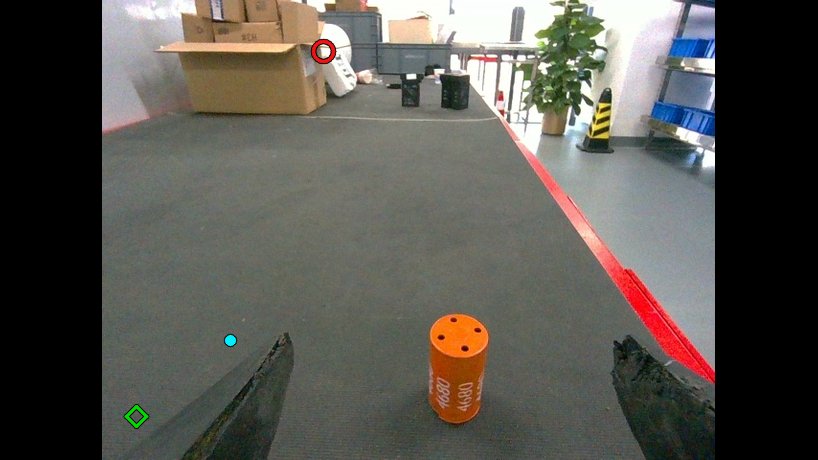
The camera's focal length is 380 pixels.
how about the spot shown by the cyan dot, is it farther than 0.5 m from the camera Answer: no
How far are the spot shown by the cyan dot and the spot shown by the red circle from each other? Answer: 1.657 m
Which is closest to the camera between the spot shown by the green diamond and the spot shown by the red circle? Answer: the spot shown by the green diamond
